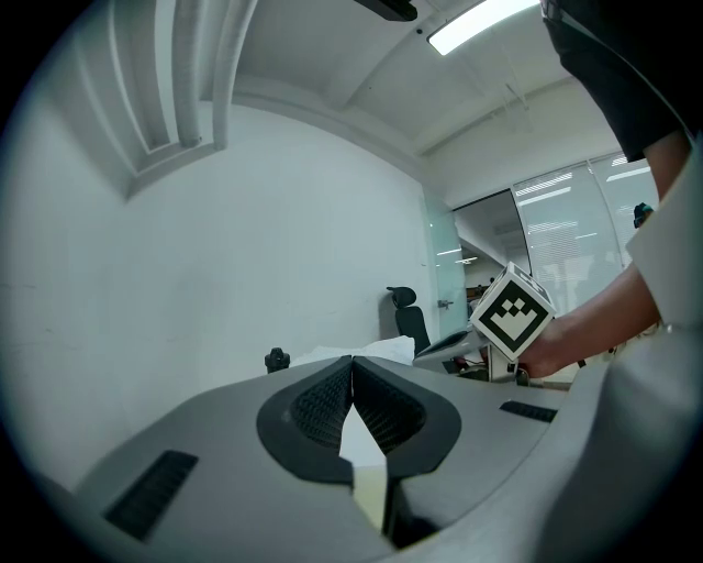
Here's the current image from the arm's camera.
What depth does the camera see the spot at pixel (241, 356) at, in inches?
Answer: Estimated at 27.8 in.
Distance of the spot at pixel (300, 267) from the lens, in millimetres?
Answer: The depth is 959 mm.
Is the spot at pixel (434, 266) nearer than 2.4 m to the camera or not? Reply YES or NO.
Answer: YES
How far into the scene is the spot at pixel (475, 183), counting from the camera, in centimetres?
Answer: Approximately 194.2 cm.
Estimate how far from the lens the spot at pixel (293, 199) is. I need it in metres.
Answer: It's 0.981 m away.
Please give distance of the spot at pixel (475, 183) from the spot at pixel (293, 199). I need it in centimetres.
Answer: About 256.2 cm.
